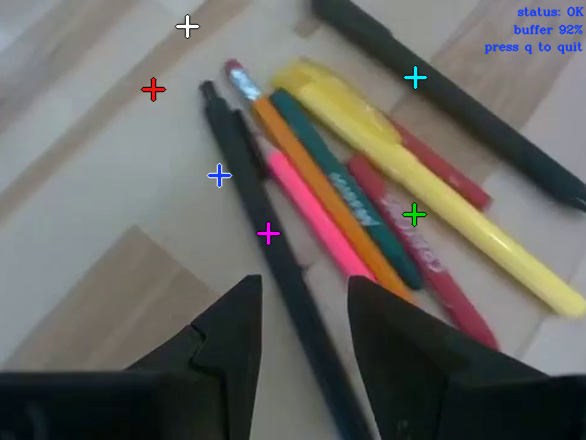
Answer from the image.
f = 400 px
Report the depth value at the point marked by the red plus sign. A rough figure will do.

150 mm

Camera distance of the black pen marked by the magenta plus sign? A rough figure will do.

136 mm

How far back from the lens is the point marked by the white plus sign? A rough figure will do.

159 mm

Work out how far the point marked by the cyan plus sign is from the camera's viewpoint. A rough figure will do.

161 mm

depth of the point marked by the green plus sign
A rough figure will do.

149 mm

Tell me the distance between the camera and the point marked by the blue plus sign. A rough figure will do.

144 mm

